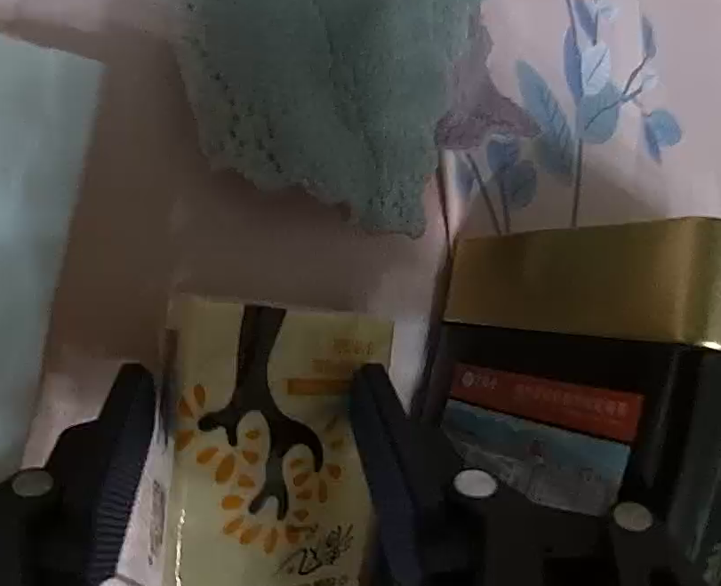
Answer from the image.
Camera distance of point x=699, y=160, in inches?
9.6 in.
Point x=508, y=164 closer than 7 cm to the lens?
No.
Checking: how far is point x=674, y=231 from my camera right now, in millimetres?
95 mm.
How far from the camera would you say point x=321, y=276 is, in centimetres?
13.7 cm.
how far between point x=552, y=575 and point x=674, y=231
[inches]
2.6 in.
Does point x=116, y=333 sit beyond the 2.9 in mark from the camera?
Yes.
